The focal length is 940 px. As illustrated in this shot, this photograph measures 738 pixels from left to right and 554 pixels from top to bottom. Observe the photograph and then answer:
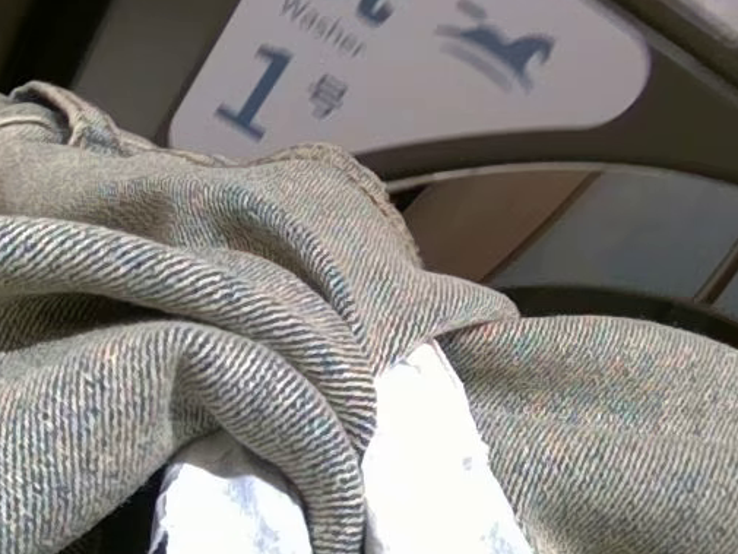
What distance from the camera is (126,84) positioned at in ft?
1.337

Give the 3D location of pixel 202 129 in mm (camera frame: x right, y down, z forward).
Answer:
(-72, -62, 406)

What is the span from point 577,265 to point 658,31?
0.115m

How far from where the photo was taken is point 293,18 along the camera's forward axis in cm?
37.6

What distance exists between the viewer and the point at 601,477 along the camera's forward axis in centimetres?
12.6

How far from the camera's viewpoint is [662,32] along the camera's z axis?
0.375 metres

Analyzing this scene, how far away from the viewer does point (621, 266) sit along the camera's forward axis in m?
0.451

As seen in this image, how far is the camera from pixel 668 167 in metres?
0.413

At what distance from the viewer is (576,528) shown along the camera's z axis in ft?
0.416

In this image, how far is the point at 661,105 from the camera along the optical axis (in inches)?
15.49

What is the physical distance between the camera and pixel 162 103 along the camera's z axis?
0.404 meters

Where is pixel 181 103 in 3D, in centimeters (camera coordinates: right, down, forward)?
(-8.0, -7.3, 40.1)

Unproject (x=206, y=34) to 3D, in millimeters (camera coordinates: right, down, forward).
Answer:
(-66, -97, 385)
